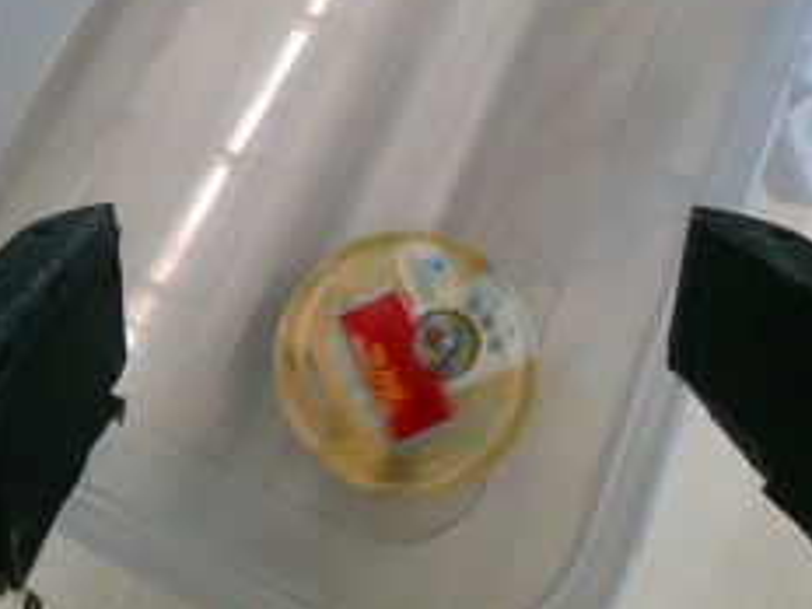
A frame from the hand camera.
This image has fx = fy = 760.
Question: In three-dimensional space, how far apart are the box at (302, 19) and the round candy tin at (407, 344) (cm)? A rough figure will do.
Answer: Estimated: 12 cm.

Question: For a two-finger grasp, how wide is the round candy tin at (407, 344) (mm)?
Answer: About 70 mm, judging by the image.

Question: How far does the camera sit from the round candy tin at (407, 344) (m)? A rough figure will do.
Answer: The depth is 0.21 m.

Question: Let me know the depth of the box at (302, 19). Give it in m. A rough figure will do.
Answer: I'd say 0.26 m.

